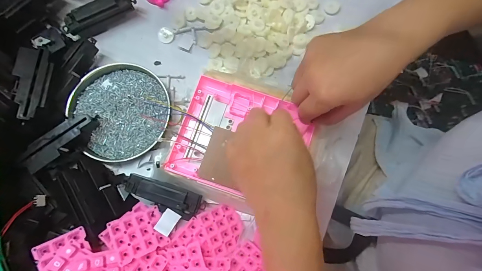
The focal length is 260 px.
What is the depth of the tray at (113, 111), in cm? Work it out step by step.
Edge pixels: (64, 111), (171, 111)
Actual size: about 14.8 cm
Size in pixels = 171 - 64 = 107 px
Distance = focal length * actual size / size in pixels = 260 * 14.8 / 107 = 36.0 cm
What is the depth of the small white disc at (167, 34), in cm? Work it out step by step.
Edge pixels: (157, 35), (175, 35)
Actual size: about 2.7 cm
Size in pixels = 175 - 157 = 18 px
Distance = focal length * actual size / size in pixels = 260 * 2.7 / 18 = 39.0 cm
